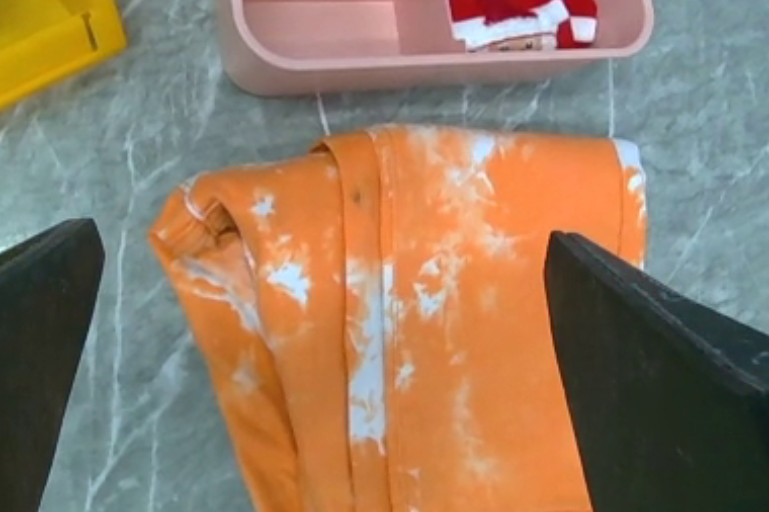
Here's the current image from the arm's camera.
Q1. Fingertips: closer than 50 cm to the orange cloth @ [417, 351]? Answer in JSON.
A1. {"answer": true}

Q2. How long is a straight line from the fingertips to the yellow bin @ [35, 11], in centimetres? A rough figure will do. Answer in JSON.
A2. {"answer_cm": 31}

